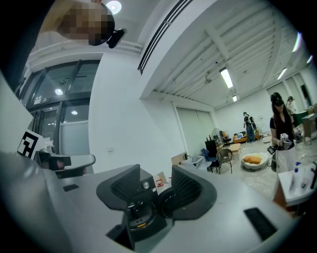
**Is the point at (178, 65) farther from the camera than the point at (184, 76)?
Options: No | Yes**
No

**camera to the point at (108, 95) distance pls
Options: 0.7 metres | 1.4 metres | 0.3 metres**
1.4 metres

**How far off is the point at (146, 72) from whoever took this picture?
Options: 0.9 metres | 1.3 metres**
1.3 metres

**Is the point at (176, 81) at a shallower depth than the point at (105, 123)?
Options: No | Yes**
No

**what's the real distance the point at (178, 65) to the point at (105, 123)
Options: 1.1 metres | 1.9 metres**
1.9 metres

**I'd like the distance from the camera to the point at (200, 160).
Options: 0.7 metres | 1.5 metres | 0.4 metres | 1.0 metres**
1.5 metres

